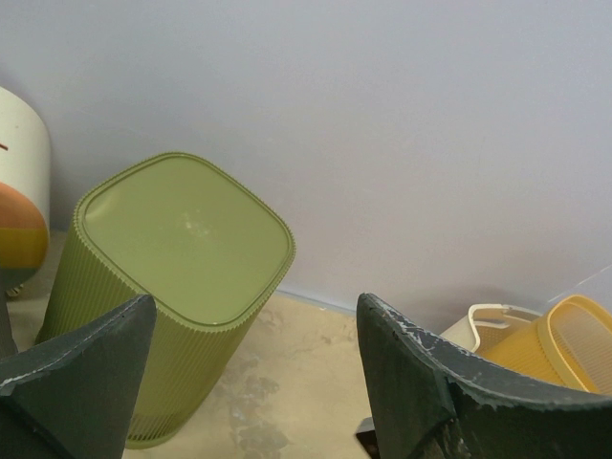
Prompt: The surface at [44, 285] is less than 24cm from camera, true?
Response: No

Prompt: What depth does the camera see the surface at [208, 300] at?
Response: The surface at [208, 300] lies at roughly 37.3cm from the camera.

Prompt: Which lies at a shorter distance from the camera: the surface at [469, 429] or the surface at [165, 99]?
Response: Comparing the surface at [469, 429] and the surface at [165, 99], the smaller distance from the camera belongs to the surface at [469, 429].

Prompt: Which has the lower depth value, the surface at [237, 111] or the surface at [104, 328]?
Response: Between the surface at [104, 328] and the surface at [237, 111], the nearer to the camera turns out to be the surface at [104, 328].

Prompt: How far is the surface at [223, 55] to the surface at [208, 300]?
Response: Measured in 3D, the distance from the surface at [223, 55] to the surface at [208, 300] is 30.5cm.

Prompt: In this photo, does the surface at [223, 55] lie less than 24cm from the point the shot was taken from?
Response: No

